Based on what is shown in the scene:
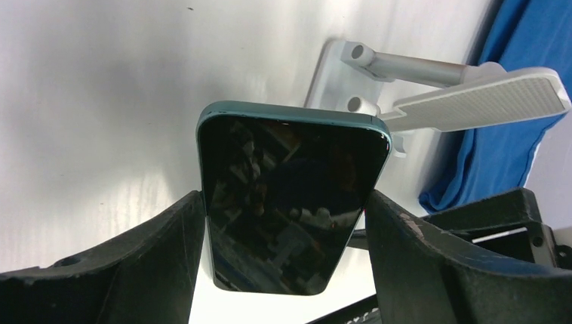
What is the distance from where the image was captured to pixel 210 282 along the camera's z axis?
8.27 inches

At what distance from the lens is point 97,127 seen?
14.4 centimetres

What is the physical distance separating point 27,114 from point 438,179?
1.199ft

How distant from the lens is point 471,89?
0.140 m

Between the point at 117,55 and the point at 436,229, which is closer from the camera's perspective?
the point at 436,229

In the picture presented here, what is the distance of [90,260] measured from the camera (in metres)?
0.075

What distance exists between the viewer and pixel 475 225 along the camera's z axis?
19.4cm

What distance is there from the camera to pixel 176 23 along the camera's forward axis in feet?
0.496

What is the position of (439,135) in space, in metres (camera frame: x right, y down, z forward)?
(0.166, -0.029, 0.348)

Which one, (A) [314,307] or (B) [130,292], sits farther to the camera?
(A) [314,307]

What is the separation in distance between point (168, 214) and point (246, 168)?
3.3 centimetres

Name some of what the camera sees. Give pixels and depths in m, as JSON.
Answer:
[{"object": "folding silver metal phone stand", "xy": [447, 100], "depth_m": 0.153}, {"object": "white tabletop", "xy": [78, 66], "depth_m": 0.133}]

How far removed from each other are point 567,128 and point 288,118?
0.762 m

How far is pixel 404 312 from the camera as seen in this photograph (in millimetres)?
98

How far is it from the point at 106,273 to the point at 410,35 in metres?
0.276

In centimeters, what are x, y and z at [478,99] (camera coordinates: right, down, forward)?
(9.0, -2.9, 15.0)

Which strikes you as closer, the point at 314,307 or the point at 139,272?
the point at 139,272

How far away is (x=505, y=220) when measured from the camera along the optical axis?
184mm
